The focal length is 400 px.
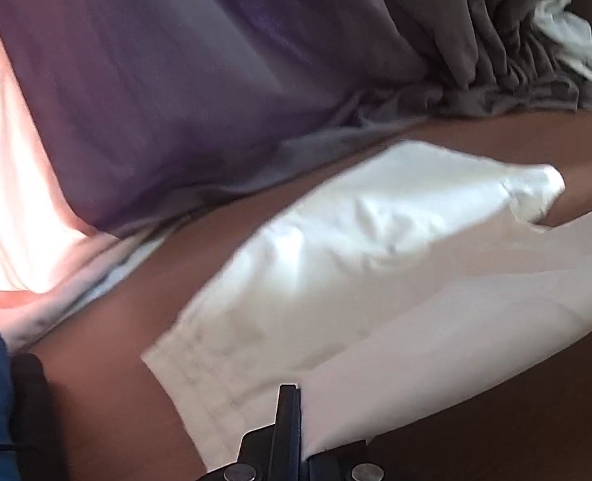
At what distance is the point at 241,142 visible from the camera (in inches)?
19.06

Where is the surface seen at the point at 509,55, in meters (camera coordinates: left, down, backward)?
(-0.319, -0.292, -0.495)

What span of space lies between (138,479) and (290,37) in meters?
0.505

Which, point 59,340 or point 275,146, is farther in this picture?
point 275,146

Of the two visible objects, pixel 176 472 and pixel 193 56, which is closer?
pixel 176 472

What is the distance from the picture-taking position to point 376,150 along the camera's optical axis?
1.687ft

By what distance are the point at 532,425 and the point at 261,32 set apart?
1.590 feet

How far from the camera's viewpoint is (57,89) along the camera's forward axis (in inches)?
13.99

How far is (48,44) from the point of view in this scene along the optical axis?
32.3cm

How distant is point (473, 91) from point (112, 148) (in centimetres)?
48.9

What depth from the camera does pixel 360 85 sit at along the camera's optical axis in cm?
54.0

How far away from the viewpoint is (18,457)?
197mm

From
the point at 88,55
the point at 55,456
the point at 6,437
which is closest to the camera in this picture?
the point at 6,437

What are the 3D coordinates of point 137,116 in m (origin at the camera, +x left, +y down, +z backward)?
(0.166, -0.134, -0.382)

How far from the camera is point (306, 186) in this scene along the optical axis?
48.7 cm

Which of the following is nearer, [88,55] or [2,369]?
[2,369]

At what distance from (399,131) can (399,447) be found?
43.9cm

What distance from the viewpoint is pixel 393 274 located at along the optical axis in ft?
0.948

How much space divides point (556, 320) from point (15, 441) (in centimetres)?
33.3

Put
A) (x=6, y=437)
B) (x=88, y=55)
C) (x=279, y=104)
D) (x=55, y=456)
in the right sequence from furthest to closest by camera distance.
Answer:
(x=279, y=104) → (x=88, y=55) → (x=55, y=456) → (x=6, y=437)

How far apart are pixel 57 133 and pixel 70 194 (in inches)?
3.00

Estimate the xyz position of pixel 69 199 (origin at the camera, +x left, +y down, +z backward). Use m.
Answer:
(0.268, -0.056, -0.416)

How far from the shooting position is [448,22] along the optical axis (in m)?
0.428
